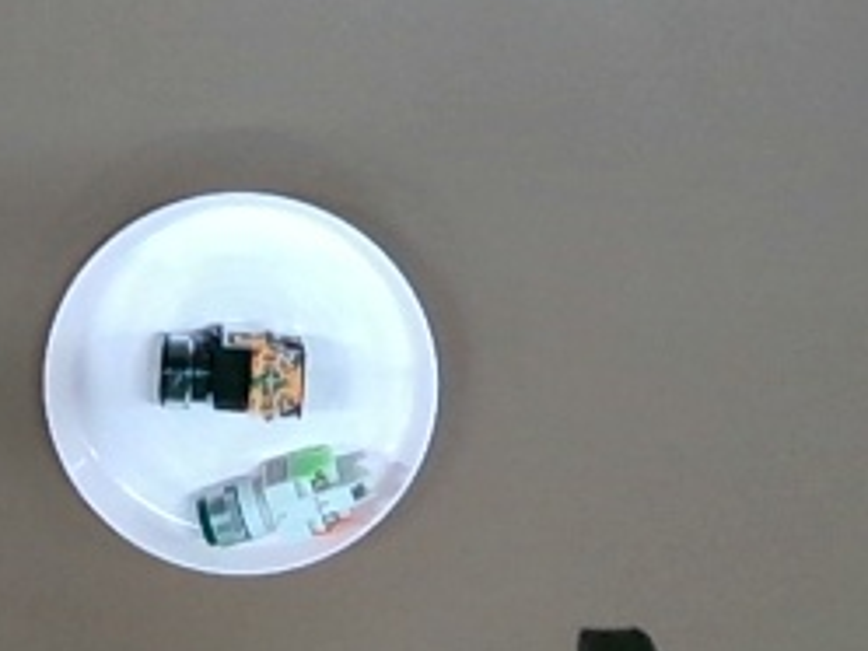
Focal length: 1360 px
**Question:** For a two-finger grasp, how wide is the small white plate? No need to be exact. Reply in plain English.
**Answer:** I'd say 7 inches.

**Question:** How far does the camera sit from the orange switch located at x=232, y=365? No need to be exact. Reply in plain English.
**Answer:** About 25 inches.

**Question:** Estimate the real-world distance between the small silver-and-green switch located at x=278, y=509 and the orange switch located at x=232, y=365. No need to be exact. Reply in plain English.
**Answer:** Around 3 inches, point to point.

